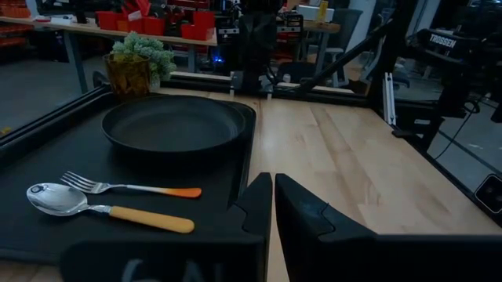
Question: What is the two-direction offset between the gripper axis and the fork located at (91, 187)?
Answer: 22.1 cm to the left / 11.0 cm down

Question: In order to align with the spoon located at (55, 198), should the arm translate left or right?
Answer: Left

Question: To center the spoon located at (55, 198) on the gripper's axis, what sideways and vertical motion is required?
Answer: 23.5 cm to the left / 10.0 cm down

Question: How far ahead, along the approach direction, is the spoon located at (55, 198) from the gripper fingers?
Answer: 14.9 cm

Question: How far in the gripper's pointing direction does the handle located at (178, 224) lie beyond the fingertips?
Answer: 13.7 cm

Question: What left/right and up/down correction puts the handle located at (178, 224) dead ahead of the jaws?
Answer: 9.3 cm to the left / 12.5 cm down

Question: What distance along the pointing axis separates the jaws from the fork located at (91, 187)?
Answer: 19.1 cm

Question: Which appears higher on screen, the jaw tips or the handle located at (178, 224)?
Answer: The jaw tips

